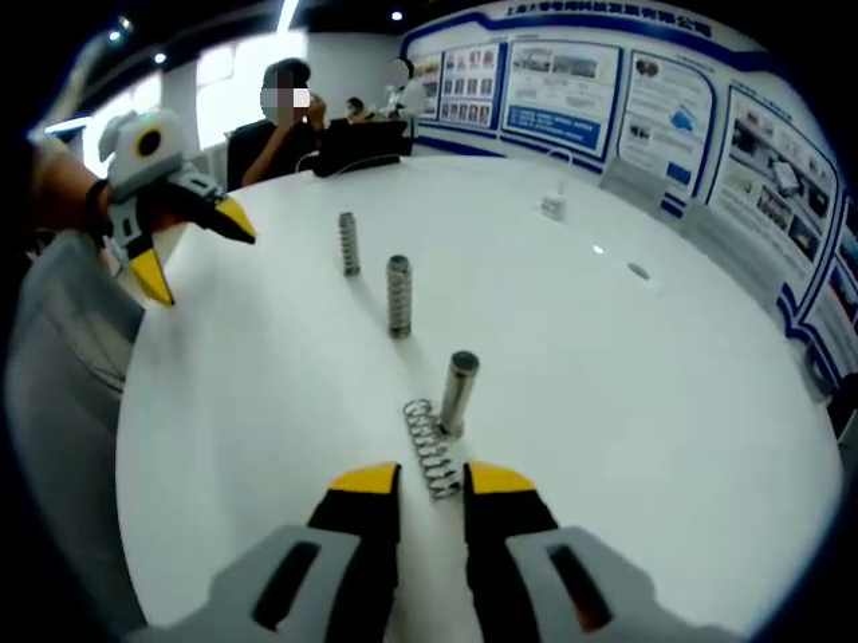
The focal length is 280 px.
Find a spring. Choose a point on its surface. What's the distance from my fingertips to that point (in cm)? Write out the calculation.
Where the fingertips would meet: pixel (441, 461), depth ≈ 12.5 cm
Spring: pixel (443, 474), depth ≈ 12.5 cm
Ahead = object depth − fingertip depth = 12.5 − 12.5 = 0.0 cm
Right of the fingertips ≈ 0.1 cm
Down from the fingertips ≈ 0.7 cm
Straight-line distance = √(ahead² + right² + down²) = √(0.0² + 0.1² + 0.7²) = 0.7 cm
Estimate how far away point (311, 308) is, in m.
0.209
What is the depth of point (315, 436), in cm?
13.5
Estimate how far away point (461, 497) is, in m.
0.119
